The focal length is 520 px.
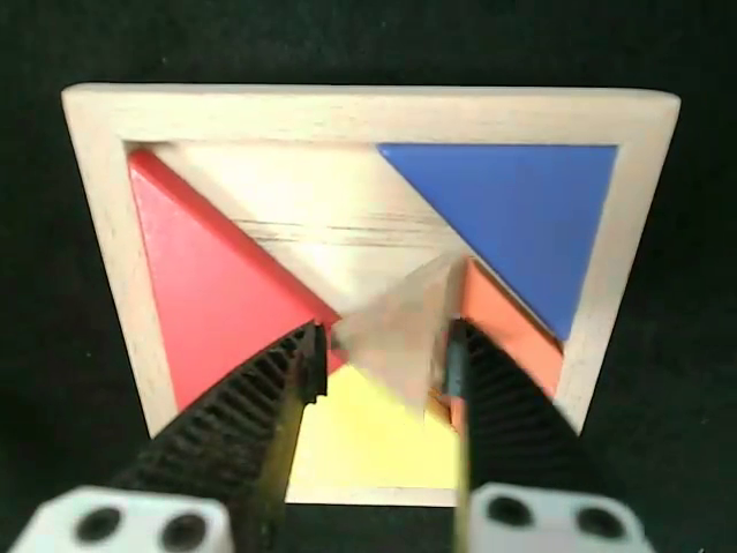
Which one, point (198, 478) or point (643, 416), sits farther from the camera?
point (643, 416)

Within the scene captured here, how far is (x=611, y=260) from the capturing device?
0.125 meters

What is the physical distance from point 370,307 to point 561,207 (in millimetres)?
51

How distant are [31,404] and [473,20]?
0.537 ft

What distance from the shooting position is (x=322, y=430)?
15.5cm

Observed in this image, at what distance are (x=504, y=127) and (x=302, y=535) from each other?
15.4 cm

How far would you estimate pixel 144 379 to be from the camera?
148mm

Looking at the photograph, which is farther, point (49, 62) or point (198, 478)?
point (49, 62)

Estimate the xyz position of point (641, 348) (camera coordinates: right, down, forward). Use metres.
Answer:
(0.074, 0.019, 0.145)

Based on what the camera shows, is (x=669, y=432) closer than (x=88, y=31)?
No

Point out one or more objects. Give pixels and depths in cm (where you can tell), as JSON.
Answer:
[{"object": "pale triangle", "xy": [397, 333]}, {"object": "dark blue triangle", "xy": [517, 207], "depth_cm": 11.9}, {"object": "yellow triangle", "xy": [369, 432], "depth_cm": 15.5}, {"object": "red triangle", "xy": [219, 289], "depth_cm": 13.3}, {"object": "square wooden tray", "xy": [369, 112], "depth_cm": 11.0}]

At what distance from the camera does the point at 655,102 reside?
0.349 ft

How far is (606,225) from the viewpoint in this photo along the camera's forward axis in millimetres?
120

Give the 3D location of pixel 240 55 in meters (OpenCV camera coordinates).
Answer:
(-0.027, -0.047, 0.111)

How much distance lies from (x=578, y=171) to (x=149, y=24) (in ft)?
0.316

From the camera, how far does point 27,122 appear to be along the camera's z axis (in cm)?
11.9

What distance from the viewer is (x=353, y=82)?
0.369ft

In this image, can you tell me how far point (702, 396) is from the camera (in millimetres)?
154
